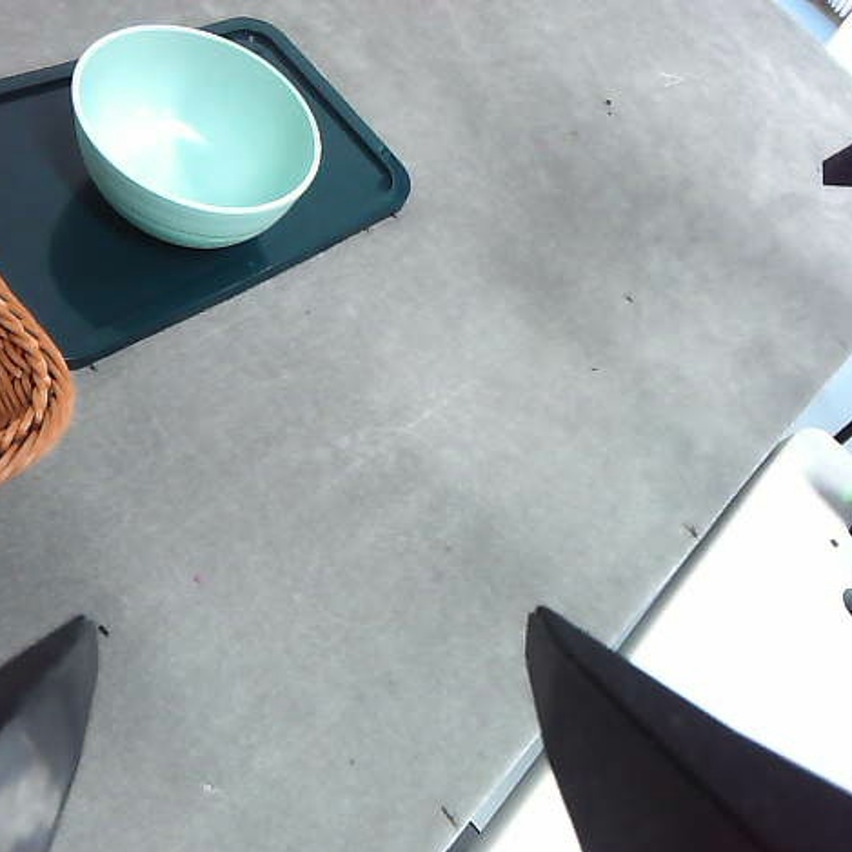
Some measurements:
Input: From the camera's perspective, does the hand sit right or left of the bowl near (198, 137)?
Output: right
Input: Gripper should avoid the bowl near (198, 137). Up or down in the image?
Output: down
